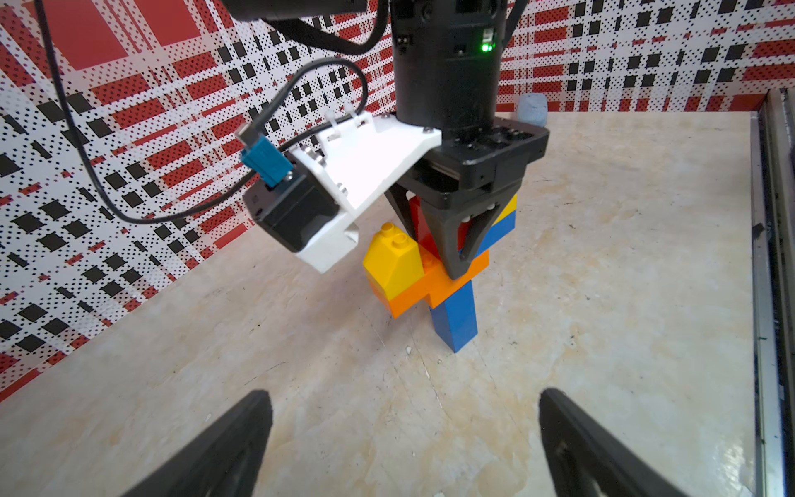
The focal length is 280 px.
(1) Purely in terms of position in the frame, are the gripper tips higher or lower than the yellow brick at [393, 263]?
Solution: The gripper tips are lower in the frame.
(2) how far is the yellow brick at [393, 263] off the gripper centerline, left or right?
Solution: For the fingers to line up with the yellow brick at [393, 263], the hand should shift 0.2 inches to the left.
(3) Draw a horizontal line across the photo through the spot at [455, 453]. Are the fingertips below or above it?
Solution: The fingertips appear above the spot at [455, 453] in the photo.
